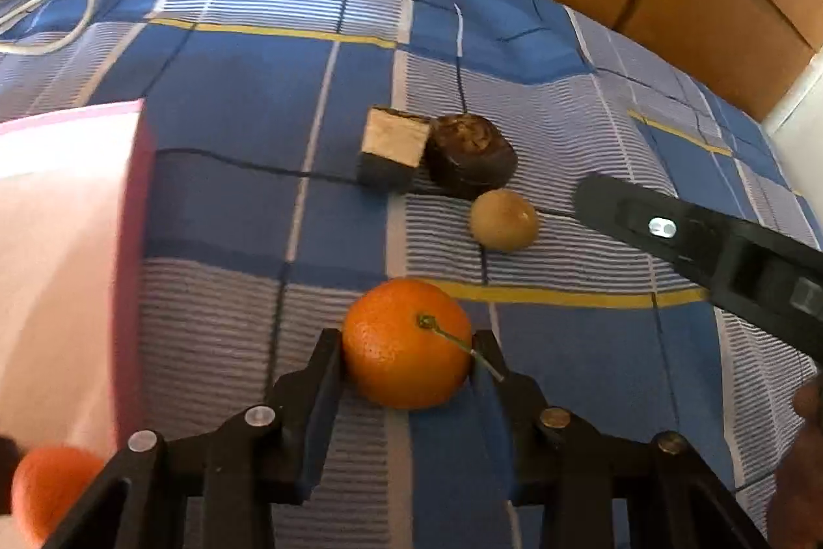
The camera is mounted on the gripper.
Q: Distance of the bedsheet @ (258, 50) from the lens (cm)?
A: ~20.2 cm
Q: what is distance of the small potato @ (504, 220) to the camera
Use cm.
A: ~15.1 cm
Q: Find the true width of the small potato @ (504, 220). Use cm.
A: ~2.8 cm
